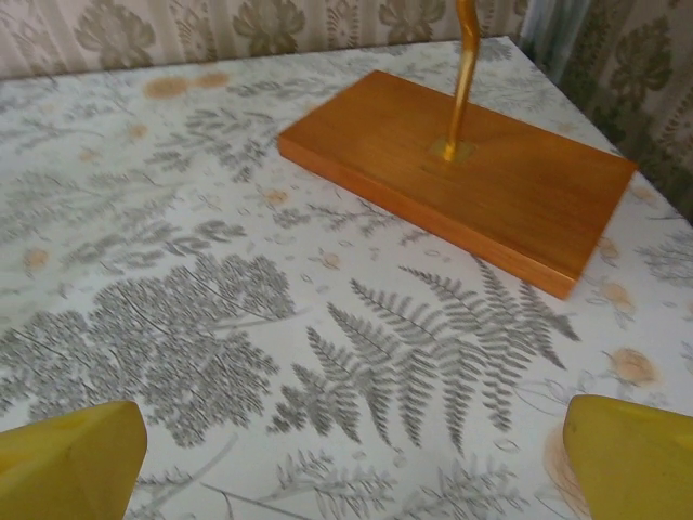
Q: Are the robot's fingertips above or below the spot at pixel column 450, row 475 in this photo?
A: Above.
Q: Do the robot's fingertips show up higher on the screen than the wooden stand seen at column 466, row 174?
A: No.
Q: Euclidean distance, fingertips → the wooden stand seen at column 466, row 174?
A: 8.2 in.
